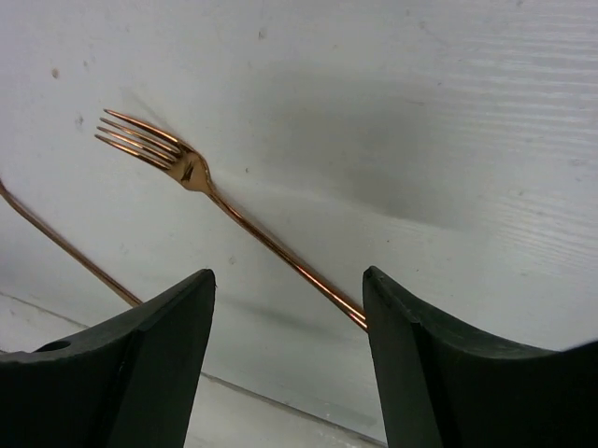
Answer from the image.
Operator: Along the viewing direction, how far away is pixel (278, 184)? (Unit: centimetres) No need to be exact. Return JSON.
Robot: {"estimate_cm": 18}
Operator: Estimate depth: pixel (320, 279). (Unit: centimetres) No need to be exact. Return JSON.
Robot: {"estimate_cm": 20}
Operator: Distance from camera to pixel (16, 202): does it exceed 20 centimeters? Return JSON.
Robot: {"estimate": true}
Operator: Need depth of pixel (262, 186) from the camera. (Unit: centimetres) No need to be exact. Return JSON.
Robot: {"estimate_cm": 19}
Operator: the depth at pixel (296, 389)? (Unit: centimetres) No need to be exact. Return JSON.
Robot: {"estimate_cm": 26}
Operator: Could you estimate how far pixel (355, 222) is from the camera? (Unit: centimetres) No need to be exact. Return JSON.
Robot: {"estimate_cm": 18}
Operator: What's the depth to pixel (505, 291)? (Unit: centimetres) No need to be exact. Return JSON.
Robot: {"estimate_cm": 17}
